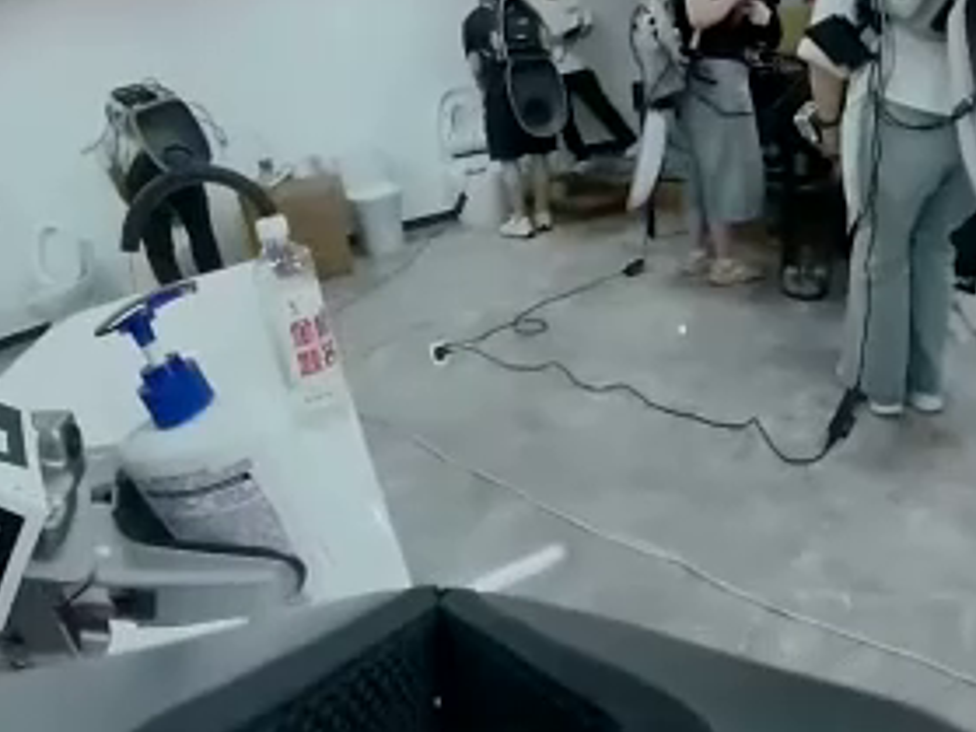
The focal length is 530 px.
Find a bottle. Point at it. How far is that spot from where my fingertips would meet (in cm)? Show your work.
Where the fingertips would meet: at (418, 581), depth: about 10.7 cm
Bottle: at (306, 351), depth: about 53.1 cm
Forward = object depth - fingertip depth = 53.1 - 10.7 = 42.4 cm
Right of the fingertips: about -14.2 cm
Down from the fingertips: about -3.3 cm
Straight-line distance = sqrt(forward^2 + right^2 + down^2) = sqrt(42.4^2 + (-14.2)^2 + (-3.3)^2) = 44.8 cm
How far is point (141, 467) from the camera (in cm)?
22.1
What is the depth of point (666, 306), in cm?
200.8
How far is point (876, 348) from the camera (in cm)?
117.7
